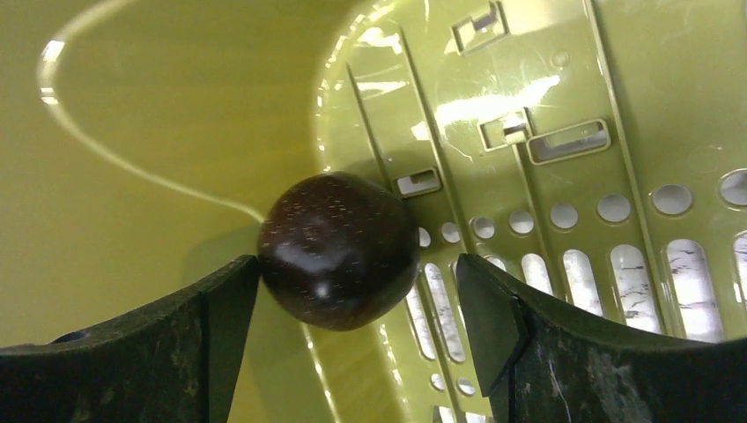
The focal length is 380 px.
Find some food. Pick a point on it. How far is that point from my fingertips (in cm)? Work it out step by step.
Where the fingertips would meet: pixel (358, 261), depth ≈ 14.9 cm
Food: pixel (338, 247), depth ≈ 13.3 cm
Ahead = object depth - fingertip depth = 13.3 - 14.9 = -1.6 cm
Right of the fingertips ≈ -0.6 cm
Down from the fingertips ≈ -0.7 cm
Straight-line distance = √(ahead² + right² + down²) = √((-1.6)² + (-0.6)² + (-0.7)²) = 1.8 cm
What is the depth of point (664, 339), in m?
0.066
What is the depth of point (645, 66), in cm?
10.8
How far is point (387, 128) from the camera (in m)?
0.172
